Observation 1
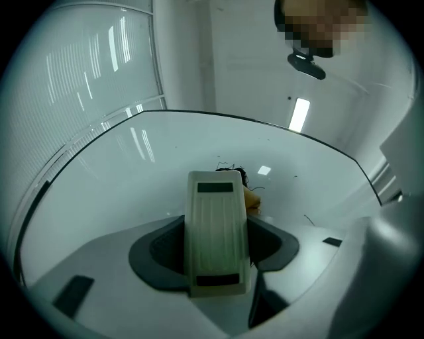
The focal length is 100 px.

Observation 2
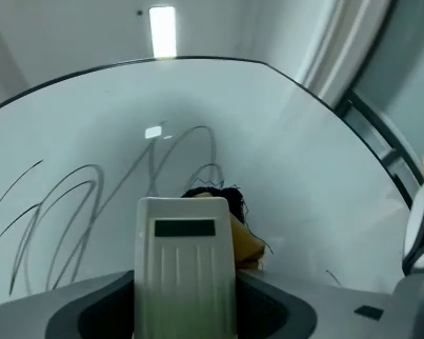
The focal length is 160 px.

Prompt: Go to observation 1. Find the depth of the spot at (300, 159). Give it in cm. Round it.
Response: 19 centimeters

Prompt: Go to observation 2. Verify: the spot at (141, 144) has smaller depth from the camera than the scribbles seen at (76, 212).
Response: no

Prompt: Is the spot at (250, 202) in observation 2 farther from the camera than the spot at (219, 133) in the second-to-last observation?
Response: no

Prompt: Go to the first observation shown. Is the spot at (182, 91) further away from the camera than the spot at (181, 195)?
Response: yes

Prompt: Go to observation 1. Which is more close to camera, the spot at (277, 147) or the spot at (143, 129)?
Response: the spot at (277, 147)

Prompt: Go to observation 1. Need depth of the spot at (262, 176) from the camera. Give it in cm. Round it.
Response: 16 centimeters

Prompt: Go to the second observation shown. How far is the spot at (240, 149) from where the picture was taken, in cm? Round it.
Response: 21 centimeters

